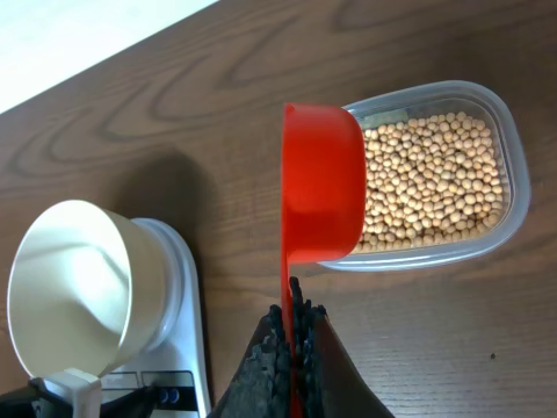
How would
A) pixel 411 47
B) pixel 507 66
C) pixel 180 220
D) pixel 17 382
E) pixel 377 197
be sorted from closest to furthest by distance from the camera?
pixel 377 197, pixel 507 66, pixel 411 47, pixel 180 220, pixel 17 382

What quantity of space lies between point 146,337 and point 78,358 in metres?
0.087

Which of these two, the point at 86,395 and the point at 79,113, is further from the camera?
the point at 79,113

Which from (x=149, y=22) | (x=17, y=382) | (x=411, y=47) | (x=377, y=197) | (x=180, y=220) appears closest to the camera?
(x=377, y=197)

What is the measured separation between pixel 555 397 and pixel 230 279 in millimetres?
279

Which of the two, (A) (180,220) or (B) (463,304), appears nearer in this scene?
(B) (463,304)

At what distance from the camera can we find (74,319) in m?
0.400

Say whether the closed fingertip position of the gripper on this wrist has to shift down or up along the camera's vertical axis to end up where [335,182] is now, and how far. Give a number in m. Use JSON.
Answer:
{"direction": "up", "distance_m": 0.041}

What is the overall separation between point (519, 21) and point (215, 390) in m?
0.428

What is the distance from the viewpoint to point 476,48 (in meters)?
0.312

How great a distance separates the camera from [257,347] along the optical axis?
0.081 metres

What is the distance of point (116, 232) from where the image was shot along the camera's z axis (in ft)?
1.036

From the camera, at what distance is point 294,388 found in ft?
0.222

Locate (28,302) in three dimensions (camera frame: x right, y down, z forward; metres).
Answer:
(-0.253, 0.094, 0.381)

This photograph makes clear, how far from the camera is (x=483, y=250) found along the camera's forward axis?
9.01 inches

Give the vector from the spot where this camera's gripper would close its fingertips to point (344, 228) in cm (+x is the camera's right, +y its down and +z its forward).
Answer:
(1.7, -2.9, 1.0)

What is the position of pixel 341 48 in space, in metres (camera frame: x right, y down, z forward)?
(0.062, -0.157, 0.365)

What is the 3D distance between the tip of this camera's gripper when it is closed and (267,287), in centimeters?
27.2

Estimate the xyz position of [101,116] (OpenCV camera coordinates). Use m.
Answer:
(-0.237, -0.124, 0.505)

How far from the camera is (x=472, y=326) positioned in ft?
0.935

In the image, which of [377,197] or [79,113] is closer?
[377,197]

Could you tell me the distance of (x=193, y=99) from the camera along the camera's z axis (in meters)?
0.438

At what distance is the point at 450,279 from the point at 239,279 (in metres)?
0.195

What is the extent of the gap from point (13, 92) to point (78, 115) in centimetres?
12.9

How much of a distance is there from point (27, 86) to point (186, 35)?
0.275m

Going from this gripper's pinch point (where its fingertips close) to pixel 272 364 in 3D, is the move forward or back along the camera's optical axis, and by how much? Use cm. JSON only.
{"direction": "back", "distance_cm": 2.1}

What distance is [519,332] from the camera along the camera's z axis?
0.271 metres
